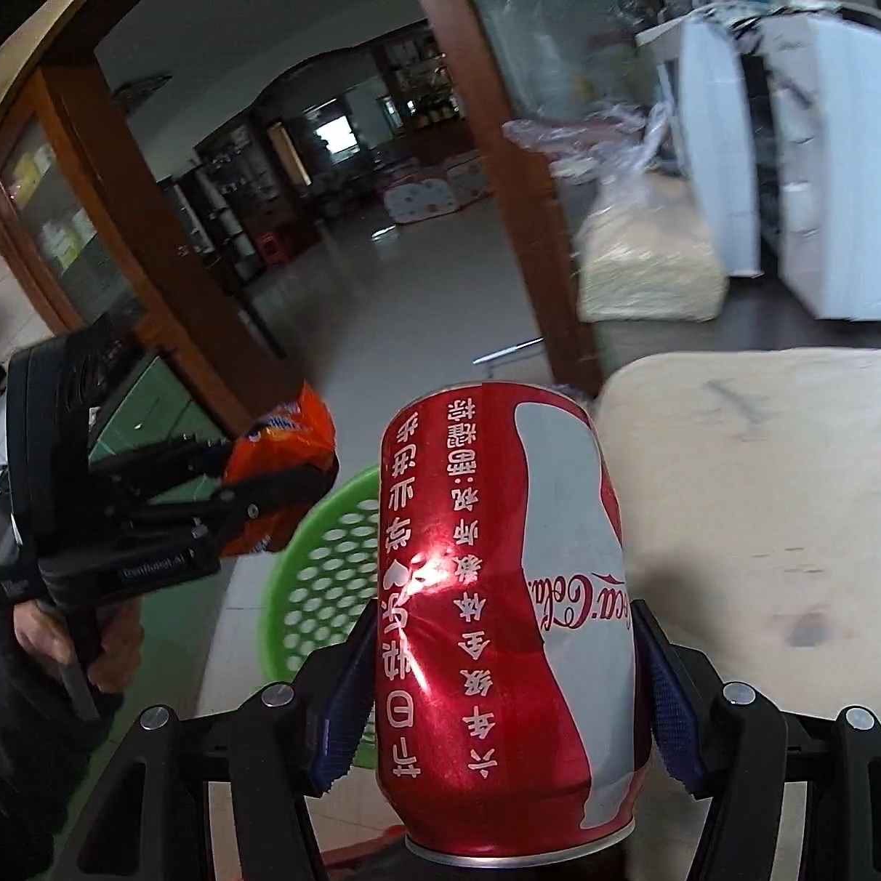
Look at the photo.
Q1. Which one is closer up, the basket at (321,585) or the dented red Coca-Cola can at (511,713)? Use a full sentence.
A1. Of the basket at (321,585) and the dented red Coca-Cola can at (511,713), the shallower in depth is the dented red Coca-Cola can.

Q2. Would the dented red Coca-Cola can at (511,713) make it through a 0.09 metres-wide passage?
A2. Yep

